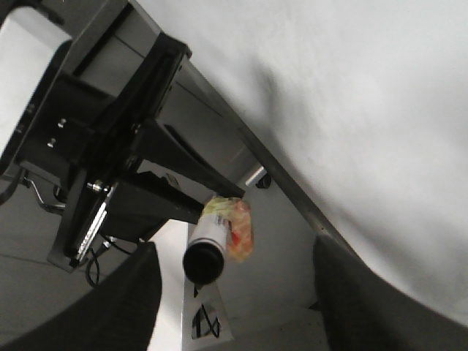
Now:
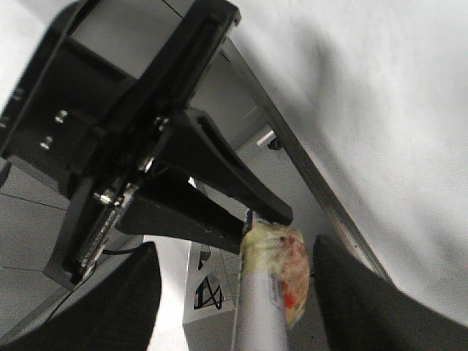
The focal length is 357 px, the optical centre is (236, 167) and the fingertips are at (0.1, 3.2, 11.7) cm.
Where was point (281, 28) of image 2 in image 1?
[237, 64]
